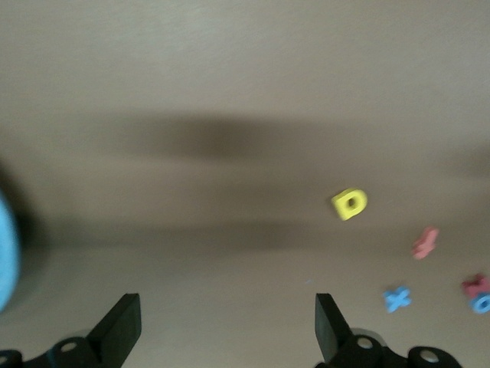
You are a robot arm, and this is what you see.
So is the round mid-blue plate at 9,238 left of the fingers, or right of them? left
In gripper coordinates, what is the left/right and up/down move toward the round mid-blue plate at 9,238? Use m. left: 0.16; up: 0.02
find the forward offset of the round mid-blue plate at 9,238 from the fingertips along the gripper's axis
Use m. 0.05
